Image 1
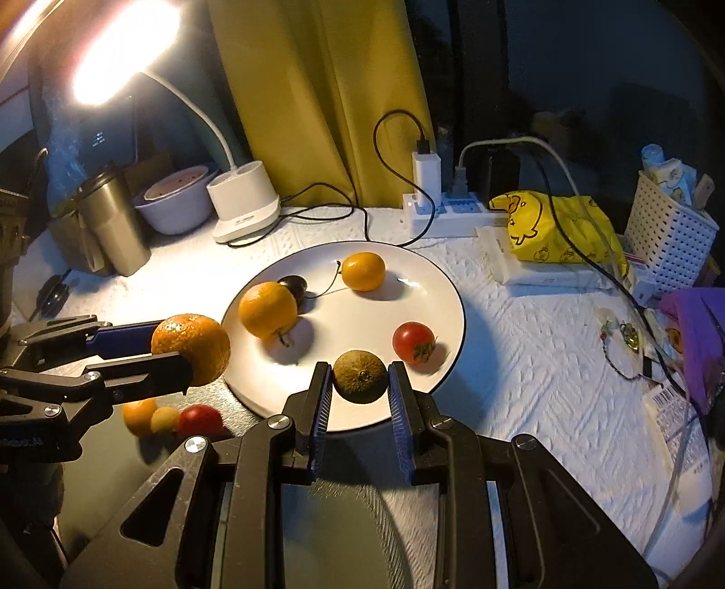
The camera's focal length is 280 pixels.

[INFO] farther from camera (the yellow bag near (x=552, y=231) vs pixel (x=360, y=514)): the yellow bag near (x=552, y=231)
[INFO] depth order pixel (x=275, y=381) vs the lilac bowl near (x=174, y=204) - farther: the lilac bowl near (x=174, y=204)
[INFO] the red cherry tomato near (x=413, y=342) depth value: 16.4 centimetres
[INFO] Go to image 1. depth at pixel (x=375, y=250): 24.6 centimetres
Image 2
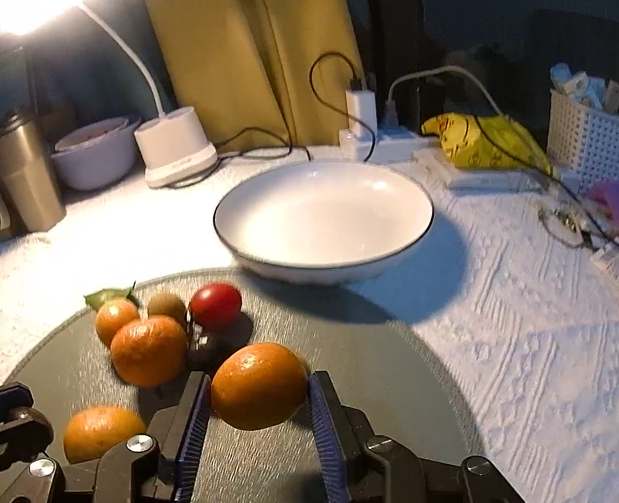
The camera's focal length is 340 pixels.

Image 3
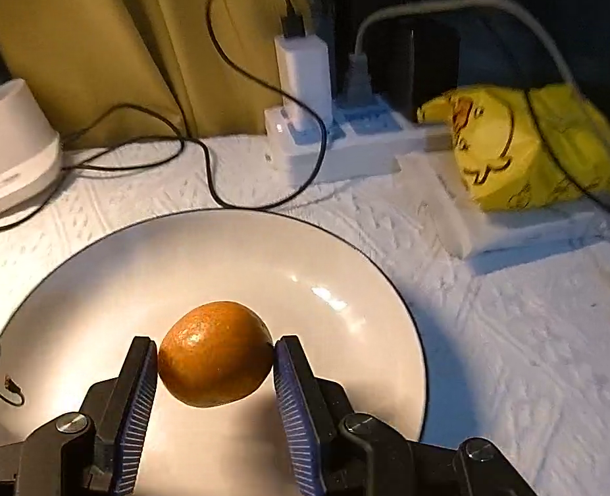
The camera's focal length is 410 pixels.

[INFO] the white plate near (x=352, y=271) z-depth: 17.6 centimetres
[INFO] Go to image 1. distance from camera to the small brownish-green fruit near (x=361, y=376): 11.1 centimetres
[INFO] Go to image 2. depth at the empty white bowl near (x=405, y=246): 20.9 centimetres
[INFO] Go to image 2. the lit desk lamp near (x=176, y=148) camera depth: 41.7 centimetres
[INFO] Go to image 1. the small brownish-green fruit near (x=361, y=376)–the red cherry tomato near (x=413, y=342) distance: 6.3 centimetres
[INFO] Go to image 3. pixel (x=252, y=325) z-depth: 11.7 centimetres
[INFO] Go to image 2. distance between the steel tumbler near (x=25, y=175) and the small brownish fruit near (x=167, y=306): 29.9 centimetres
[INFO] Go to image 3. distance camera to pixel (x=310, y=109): 24.7 centimetres
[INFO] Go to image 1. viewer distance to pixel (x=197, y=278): 29.1 centimetres
